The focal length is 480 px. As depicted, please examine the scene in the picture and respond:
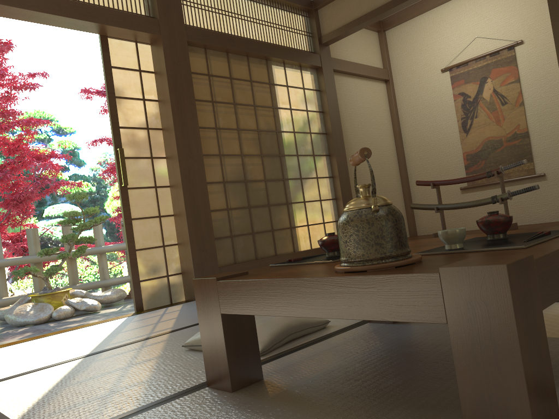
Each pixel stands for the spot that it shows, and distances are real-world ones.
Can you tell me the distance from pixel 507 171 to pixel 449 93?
1194 mm

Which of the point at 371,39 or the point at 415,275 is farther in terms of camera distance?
the point at 371,39

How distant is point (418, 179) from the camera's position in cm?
629

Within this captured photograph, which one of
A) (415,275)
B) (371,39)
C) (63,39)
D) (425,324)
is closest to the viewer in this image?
(415,275)

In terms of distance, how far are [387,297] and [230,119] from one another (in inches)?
148

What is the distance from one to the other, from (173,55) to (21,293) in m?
6.74

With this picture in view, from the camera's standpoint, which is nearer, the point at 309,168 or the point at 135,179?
the point at 135,179

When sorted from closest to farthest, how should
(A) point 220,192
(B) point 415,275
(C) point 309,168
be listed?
(B) point 415,275 < (A) point 220,192 < (C) point 309,168

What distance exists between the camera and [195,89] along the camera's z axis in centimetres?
434

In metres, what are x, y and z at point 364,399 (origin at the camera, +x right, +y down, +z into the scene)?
(0.22, 0.49, 1.26)

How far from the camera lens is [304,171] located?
518cm

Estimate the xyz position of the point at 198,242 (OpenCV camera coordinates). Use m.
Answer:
(-0.67, 0.28, 4.04)

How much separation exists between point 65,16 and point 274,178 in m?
2.29

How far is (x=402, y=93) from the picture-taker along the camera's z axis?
6365 mm

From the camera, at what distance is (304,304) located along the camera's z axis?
3.97 ft

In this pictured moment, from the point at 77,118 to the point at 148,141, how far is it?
21.7 ft

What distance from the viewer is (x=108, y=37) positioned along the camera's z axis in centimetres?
395

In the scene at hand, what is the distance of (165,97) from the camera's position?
4.08 m

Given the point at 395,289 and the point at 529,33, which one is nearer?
the point at 395,289

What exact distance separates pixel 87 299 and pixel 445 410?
461 cm

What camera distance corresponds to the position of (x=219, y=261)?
14.0ft

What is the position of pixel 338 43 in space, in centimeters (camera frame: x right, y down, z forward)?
(71, -201, 585)

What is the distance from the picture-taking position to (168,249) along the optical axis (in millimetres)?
4069
